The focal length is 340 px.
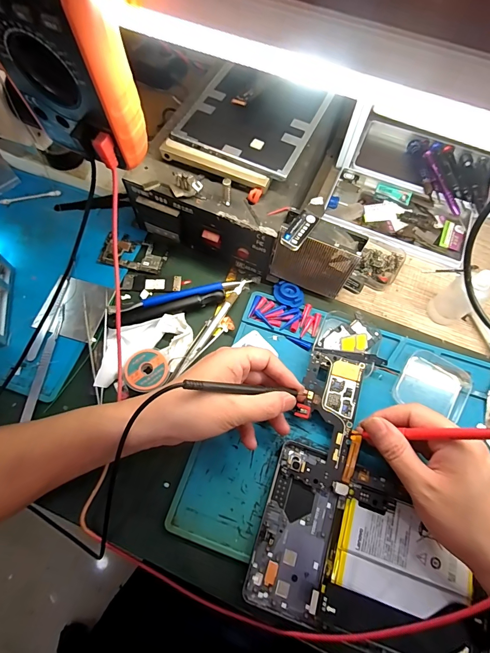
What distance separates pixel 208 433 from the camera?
0.863 ft

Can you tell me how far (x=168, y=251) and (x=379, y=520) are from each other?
1.146ft

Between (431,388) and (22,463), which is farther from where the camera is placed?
(431,388)

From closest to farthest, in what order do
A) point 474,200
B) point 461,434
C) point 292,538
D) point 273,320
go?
1. point 461,434
2. point 292,538
3. point 273,320
4. point 474,200

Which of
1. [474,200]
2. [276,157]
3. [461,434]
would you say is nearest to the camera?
[461,434]

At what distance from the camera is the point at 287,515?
0.973 feet

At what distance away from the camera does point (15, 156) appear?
43.1 cm

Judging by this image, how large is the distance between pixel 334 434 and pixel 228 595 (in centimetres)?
15.7

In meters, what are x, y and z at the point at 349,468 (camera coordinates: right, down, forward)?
(0.095, 0.128, 0.308)

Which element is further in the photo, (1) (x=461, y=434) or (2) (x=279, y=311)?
(2) (x=279, y=311)

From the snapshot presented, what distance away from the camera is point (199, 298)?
369 mm

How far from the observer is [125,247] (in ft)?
1.32

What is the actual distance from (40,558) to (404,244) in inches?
45.27

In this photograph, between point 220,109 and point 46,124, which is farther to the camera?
point 220,109

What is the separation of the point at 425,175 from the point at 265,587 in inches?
19.53

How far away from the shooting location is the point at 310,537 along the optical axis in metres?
0.29

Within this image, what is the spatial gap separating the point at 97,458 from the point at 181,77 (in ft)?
1.66

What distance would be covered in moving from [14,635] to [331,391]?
113.2cm

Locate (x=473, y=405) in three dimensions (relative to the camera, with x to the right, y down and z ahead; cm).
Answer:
(23.0, 8.0, 34.1)

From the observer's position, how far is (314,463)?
314 millimetres

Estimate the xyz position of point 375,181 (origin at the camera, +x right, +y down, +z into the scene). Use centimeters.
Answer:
(17.7, -19.7, 46.1)

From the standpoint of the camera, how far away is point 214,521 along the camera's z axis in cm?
29.5

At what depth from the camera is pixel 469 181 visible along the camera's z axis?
0.44m
